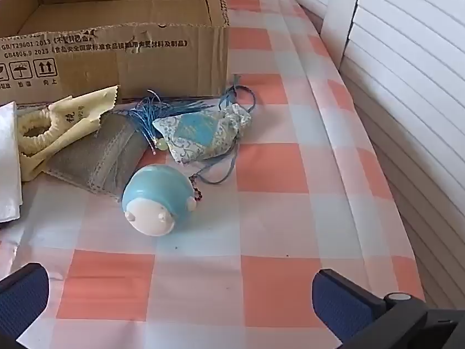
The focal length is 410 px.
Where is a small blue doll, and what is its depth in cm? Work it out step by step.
Position in the image: (160, 196)
Edge pixels: (132, 223), (182, 173)
Size in the image = sqrt((182 - 132)^2 + (223 - 173)^2) = 71 px
Actual size ≈ 4.6 cm
Distance from the camera = focal length * actual size / size in the image = 410 * 4.6 / 71 = 26.6 cm
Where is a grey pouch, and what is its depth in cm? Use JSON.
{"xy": [102, 161], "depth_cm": 31.3}
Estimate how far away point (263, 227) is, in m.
0.281
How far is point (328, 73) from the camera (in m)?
0.428
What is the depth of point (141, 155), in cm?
32.9
